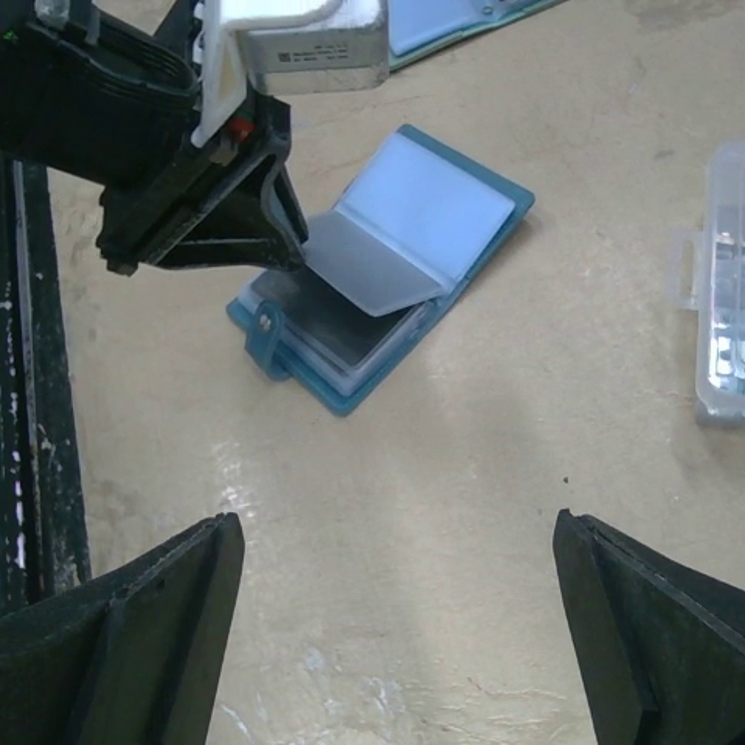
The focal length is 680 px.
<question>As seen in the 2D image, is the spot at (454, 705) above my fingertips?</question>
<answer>No.</answer>
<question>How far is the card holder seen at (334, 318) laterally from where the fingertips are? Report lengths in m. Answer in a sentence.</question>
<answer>Relative to the jaws, the side-to-side position of the card holder seen at (334, 318) is 0.034m to the left.</answer>
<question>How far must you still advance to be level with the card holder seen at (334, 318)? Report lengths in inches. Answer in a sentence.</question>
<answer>The forward distance from the fingertips along the approach axis to the card holder seen at (334, 318) is 8.1in.</answer>
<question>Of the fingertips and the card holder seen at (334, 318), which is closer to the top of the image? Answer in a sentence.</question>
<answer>The card holder seen at (334, 318) is closer to the top edge than the fingertips.</answer>
